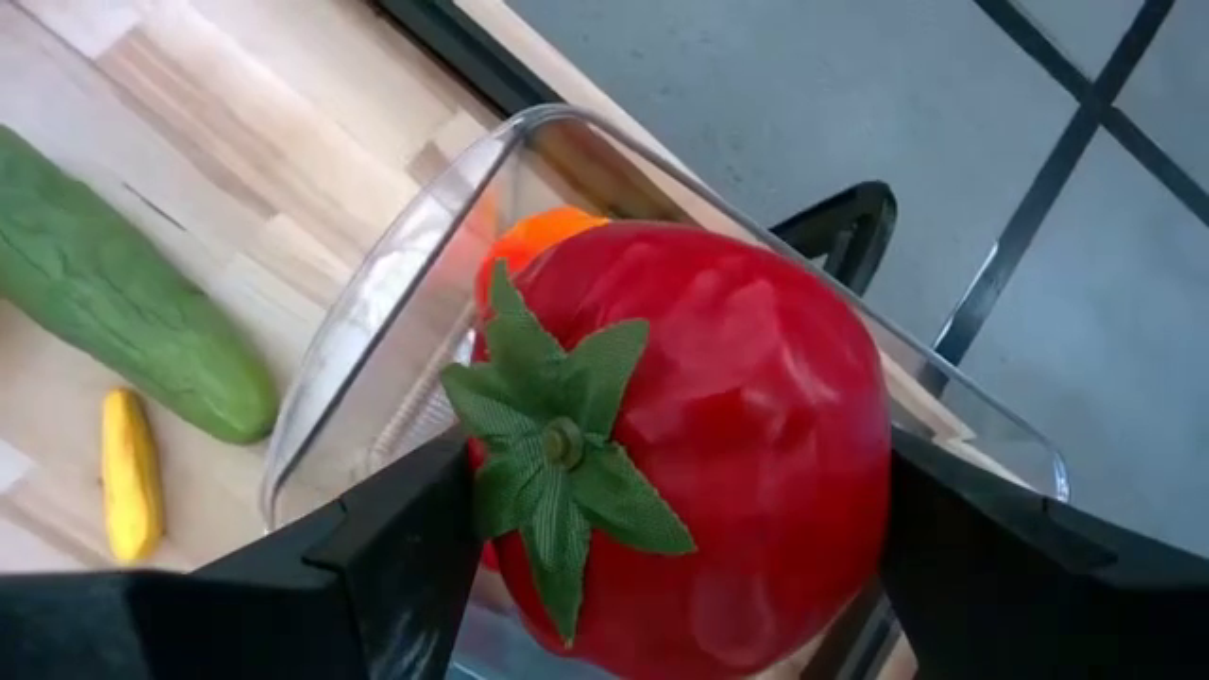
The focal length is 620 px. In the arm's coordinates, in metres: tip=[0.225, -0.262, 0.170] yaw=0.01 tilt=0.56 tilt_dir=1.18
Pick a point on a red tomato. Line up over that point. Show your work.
Red tomato: pixel (699, 435)
Going straight down, the gripper lands at: (672, 449)
Error right in the picture ~ -0.008 m (measured parallel to the ground, though from here the point appears right of the landing spot)
Error up in the picture ~ 0.002 m
Picture right, in the arm's axes = (cos(yaw), sin(yaw)) = (cos(0.01), sin(0.01)) = (1.000, 0.010)
Picture up, in the arm's axes = (-sin(yaw), cos(yaw)) = (-0.010, 1.000)
Move = error right * picture right + error up * picture up = -0.008 * (1.000, 0.010) + 0.002 * (-0.010, 1.000) = (-0.008, 0.002) m
Target = tip + move = (0.225, -0.262) + (-0.008, 0.002) = (0.217, -0.260) m
Distance to move = sqrt((-0.008)**2 + 0.002**2) = 0.008 m
Lined up before moving (within 0.02 m)? 0.008 < 0.02, so yes
